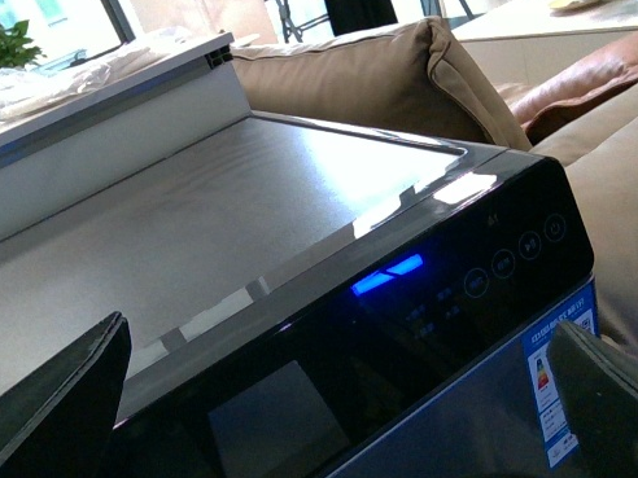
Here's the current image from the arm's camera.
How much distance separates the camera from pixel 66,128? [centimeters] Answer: Approximately 61.7 centimeters
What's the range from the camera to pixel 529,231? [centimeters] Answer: Approximately 31.9 centimeters
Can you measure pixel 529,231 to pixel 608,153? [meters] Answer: Approximately 0.309 meters
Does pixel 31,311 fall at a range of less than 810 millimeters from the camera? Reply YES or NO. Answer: YES
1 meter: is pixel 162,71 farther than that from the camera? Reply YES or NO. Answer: NO
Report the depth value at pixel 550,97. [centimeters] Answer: Approximately 102.1 centimeters
